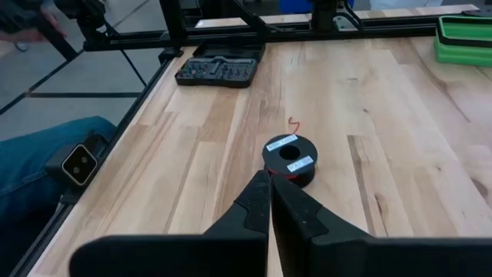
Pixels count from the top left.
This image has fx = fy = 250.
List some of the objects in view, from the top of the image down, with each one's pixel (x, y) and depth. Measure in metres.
green plastic container: [466, 40], 0.432 m
black wire spool: [293, 157], 0.317 m

